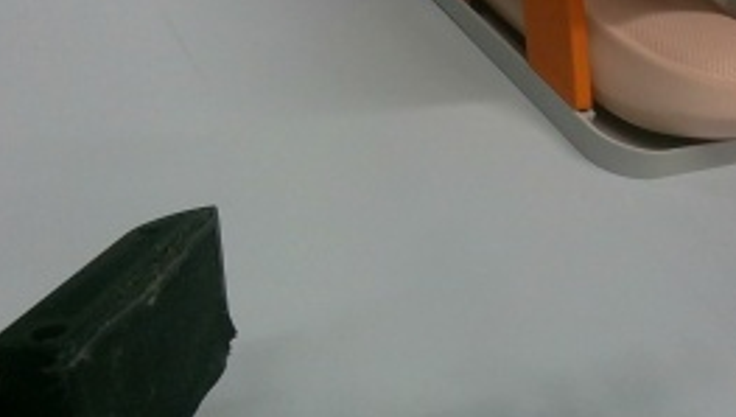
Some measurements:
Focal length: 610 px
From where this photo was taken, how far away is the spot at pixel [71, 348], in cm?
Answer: Approximately 6.5 cm
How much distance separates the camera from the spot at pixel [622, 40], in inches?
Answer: Approximately 8.5 in
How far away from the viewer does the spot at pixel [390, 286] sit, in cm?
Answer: Approximately 17.0 cm
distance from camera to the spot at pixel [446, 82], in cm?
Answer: Approximately 25.9 cm
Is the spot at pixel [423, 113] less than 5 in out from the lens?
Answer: No
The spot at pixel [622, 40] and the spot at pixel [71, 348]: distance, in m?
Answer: Approximately 0.211 m
